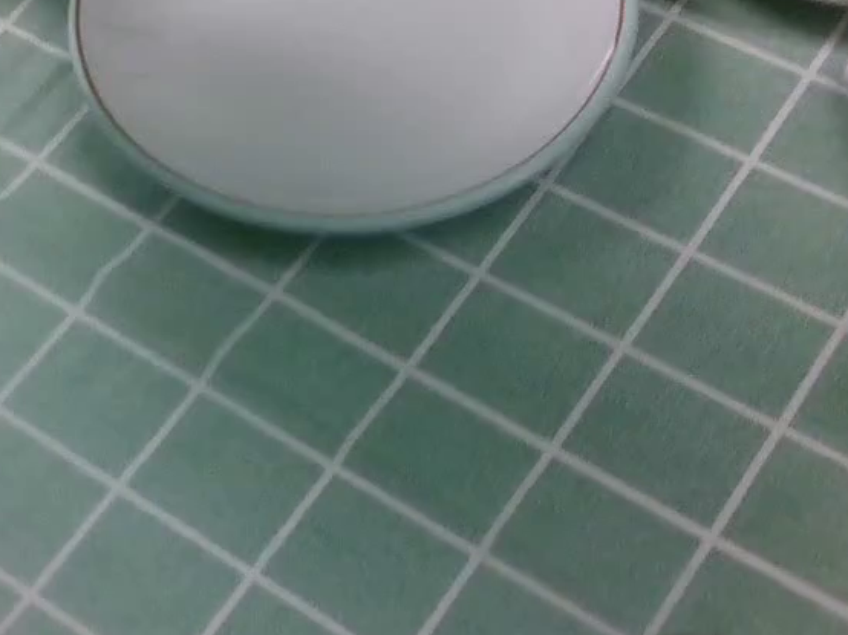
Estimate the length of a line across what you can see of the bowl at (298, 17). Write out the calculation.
Actual size ≈ 18.3 cm
Endpoints: (71, 17), (636, 17)
Size in the image = 636 − 71 = 565 px
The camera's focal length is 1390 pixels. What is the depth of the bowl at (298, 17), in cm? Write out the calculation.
Distance = focal length × actual size / size in the image = 1390 × 18.3 / 565 = 45.0 cm
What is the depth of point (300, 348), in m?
0.42
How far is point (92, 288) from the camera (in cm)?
43.3
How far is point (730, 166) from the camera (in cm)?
43.5
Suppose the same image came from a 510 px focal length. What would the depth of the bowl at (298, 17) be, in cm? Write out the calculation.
Distance = focal length × actual size / size in the image = 510 × 18.3 / 565 = 16.5 cm
